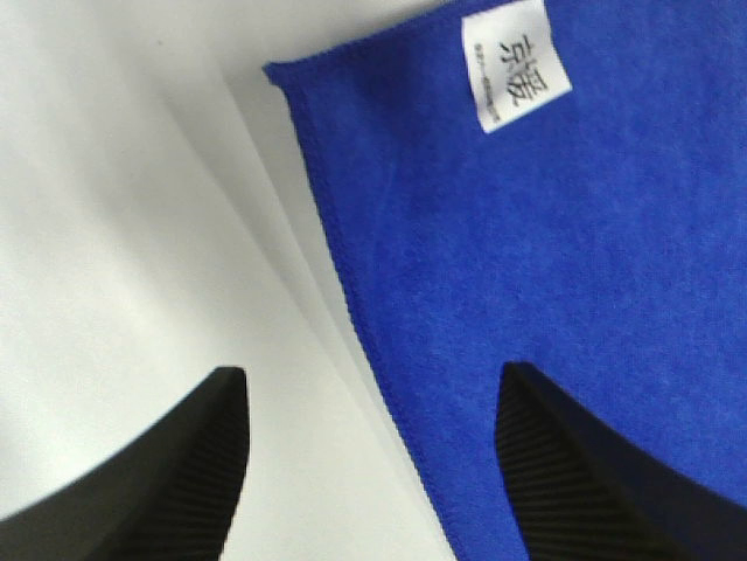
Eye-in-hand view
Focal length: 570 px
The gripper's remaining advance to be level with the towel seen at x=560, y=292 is 3.3 inches.
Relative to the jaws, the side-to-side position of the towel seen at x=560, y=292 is 2.7 inches to the right.
